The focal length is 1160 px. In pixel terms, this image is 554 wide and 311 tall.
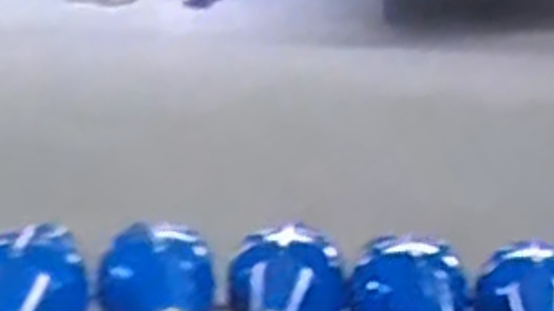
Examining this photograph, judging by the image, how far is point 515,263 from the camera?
2.726 ft

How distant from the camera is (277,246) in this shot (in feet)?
2.871

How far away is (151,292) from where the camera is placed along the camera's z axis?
87.4 centimetres

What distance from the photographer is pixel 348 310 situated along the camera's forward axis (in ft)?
2.892

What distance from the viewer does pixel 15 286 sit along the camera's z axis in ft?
2.775

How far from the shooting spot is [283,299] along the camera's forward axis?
879mm

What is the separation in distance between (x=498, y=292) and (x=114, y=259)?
29.0 centimetres

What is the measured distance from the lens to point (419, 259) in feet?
2.770

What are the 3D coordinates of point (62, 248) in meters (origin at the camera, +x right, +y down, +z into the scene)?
(-0.164, 0.072, 0.897)

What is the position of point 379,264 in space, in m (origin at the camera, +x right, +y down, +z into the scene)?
(0.076, 0.082, 0.861)

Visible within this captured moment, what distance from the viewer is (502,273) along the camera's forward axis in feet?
2.741

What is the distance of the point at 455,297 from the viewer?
843 millimetres

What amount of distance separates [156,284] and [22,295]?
97 mm

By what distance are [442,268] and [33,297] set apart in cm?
29.4

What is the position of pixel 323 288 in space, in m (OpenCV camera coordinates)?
(0.035, 0.102, 0.889)
